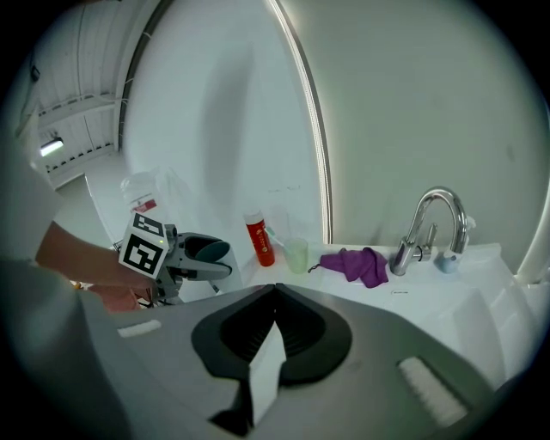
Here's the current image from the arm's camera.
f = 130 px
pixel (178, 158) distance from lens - 60 cm.
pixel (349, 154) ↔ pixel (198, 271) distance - 53 cm.
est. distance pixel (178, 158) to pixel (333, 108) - 80 cm.
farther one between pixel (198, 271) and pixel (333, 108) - Pixel (333, 108).
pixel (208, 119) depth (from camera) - 40 cm.
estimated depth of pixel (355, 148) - 36 cm.
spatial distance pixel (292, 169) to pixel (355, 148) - 24 cm.
